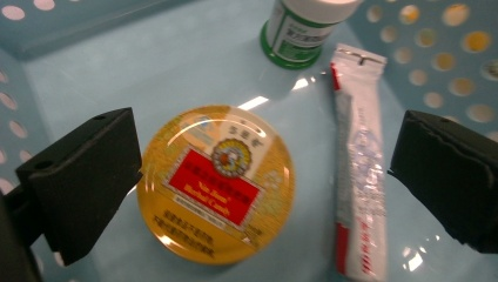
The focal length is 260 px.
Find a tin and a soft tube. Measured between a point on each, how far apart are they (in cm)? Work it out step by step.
Tin: pixel (216, 182), depth ≈ 11.2 cm
Soft tube: pixel (359, 163), depth ≈ 12.7 cm
Difference across the image ≈ 7.0 cm
Depth difference = 12.7 - 11.2 = 1.5 cm
Straight-line distance = sqrt(difference across the image^2 + depth difference^2) = sqrt(7.0^2 + 1.5^2) = 7.2 cm
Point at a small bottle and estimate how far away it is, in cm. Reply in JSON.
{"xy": [303, 29], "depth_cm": 12.3}
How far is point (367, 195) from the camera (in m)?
0.122
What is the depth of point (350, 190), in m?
0.124
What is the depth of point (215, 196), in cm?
11.0
